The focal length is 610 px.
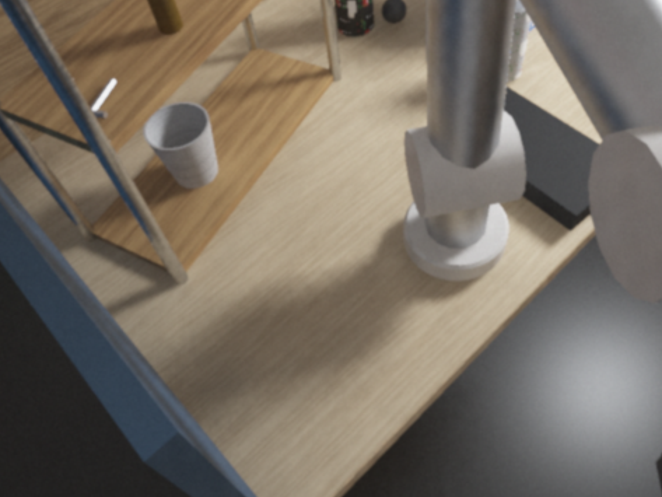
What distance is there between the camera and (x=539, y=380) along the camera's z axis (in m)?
1.400

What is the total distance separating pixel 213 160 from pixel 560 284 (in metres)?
1.030

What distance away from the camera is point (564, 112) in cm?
89.5

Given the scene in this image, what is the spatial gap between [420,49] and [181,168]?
1.505 feet

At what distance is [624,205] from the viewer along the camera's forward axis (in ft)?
1.141

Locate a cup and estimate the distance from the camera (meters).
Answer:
[178,132], 0.863 meters

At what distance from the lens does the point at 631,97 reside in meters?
0.336

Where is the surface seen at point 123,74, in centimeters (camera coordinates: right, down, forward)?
(-22.6, -18.9, 65.9)

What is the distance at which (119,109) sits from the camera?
2.062ft

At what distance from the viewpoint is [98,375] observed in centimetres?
31.8

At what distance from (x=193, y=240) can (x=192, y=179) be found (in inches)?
3.57

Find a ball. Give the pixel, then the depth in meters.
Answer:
(393, 10), 1.018 meters

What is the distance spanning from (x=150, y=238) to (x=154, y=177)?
0.208 metres

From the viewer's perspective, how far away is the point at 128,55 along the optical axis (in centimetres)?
67.8

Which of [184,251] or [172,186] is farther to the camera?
[172,186]

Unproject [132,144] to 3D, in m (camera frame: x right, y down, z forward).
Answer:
(-0.313, -0.163, 0.954)

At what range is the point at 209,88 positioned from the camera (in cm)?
100.9
